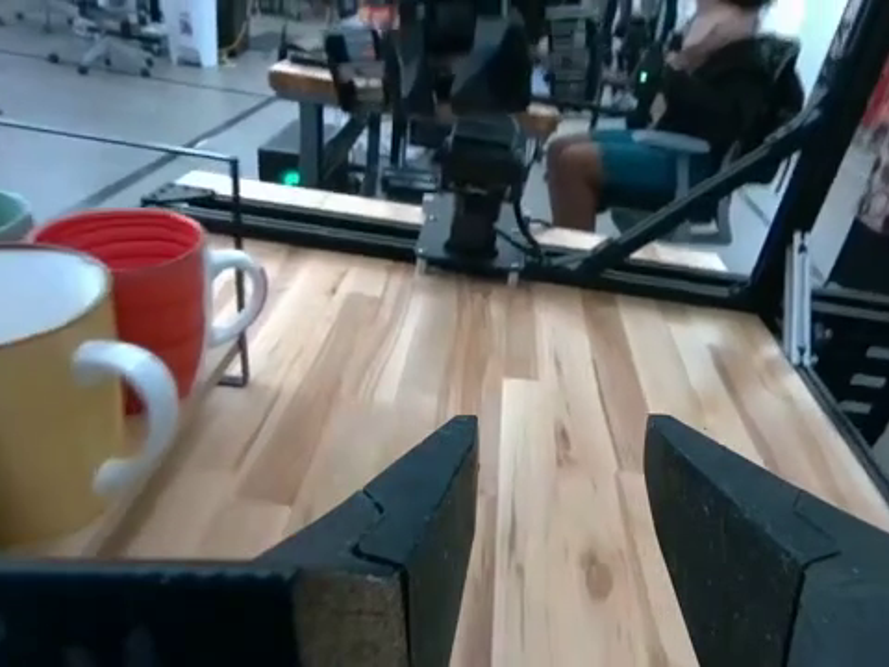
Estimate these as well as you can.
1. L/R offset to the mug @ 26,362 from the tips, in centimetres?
left 20
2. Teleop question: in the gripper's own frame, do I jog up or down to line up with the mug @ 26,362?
down
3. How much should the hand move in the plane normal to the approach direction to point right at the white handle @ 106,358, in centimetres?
left 18, down 4
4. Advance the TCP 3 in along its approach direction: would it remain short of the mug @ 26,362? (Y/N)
Y.
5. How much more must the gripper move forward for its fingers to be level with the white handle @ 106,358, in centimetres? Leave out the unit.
13
